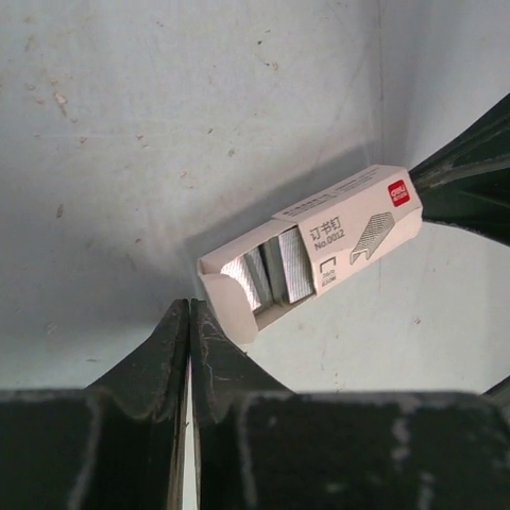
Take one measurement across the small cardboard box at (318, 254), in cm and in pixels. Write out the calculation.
Physical span ≈ 3.2 cm
Endpoints: (290, 206), (336, 285)
Span in pixels = √((336 - 290)² + (285 - 206)²) = 91 px
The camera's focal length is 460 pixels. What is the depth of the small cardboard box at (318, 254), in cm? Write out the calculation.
Depth = focal length × physical span / span in pixels = 460 × 3.2 / 91 = 16.2 cm
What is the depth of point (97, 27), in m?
0.123
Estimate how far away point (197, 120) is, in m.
0.143
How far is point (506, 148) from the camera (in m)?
0.133
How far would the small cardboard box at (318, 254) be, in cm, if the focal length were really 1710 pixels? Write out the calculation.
Depth = focal length × physical span / span in pixels = 1710 × 3.2 / 91 = 60.1 cm
